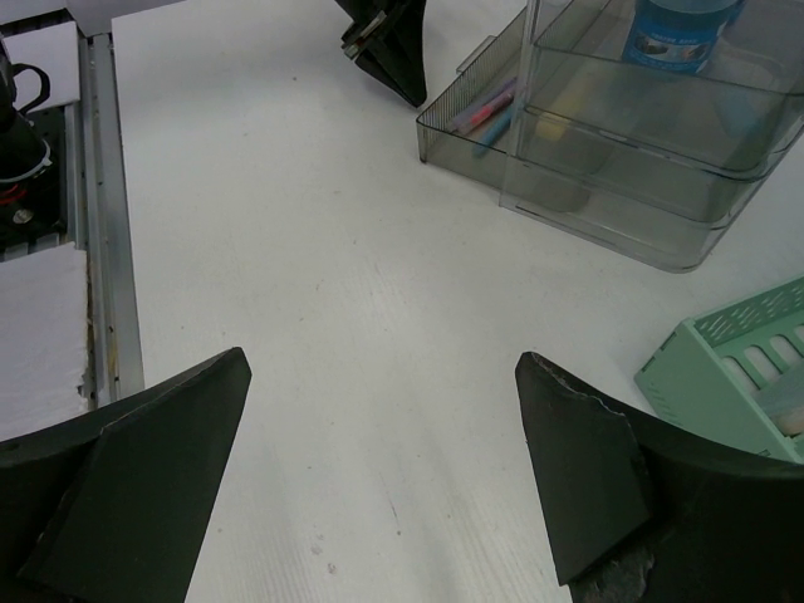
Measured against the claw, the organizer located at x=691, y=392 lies right.
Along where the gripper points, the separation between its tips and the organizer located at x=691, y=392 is 0.074 m.
